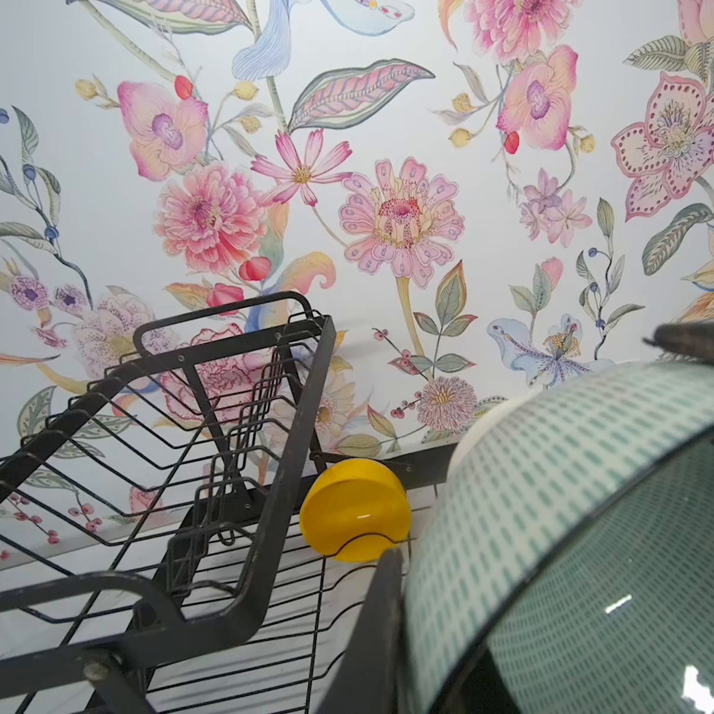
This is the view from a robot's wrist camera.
How far must the end effector travel sideways and vertically to aim directly at the pale aqua bowl near (592, 494)? (in cm) Roughly is fine. Answer: 3 centimeters right and 4 centimeters up, roughly.
